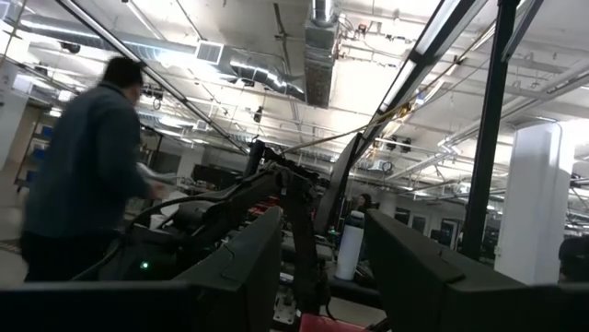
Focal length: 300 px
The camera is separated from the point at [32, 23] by 3470 millimeters.
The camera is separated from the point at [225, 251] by 70 millimeters.
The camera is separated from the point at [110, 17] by 3449 millimeters.
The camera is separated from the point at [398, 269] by 78 millimeters.
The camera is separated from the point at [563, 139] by 3201 millimeters.
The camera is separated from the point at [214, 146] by 5373 millimeters.
